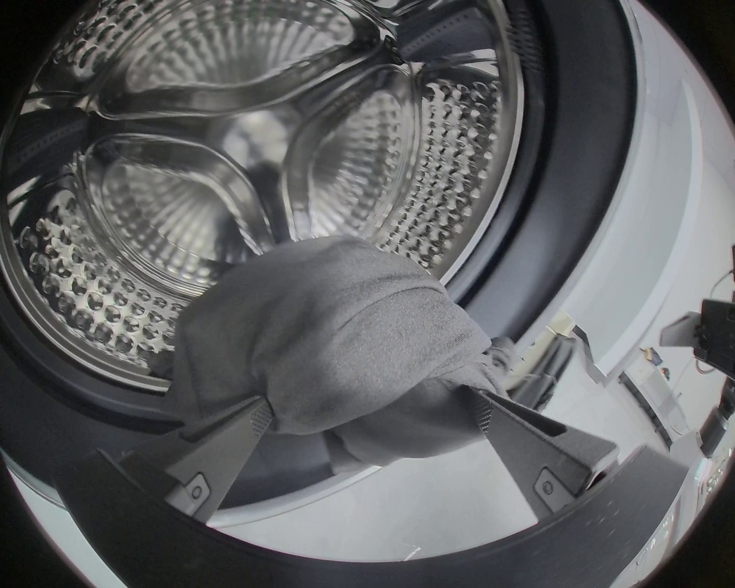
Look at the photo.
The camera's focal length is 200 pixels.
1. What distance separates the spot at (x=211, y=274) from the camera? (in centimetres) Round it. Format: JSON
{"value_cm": 25}
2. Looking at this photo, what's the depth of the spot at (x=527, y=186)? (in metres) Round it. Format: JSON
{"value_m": 0.10}
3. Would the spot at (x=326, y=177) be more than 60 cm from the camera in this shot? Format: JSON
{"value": false}
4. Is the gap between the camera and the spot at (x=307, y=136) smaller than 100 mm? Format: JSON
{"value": false}
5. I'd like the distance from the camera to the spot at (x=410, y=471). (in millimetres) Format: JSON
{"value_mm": 344}
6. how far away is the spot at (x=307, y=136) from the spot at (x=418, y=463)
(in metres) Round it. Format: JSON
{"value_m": 0.65}
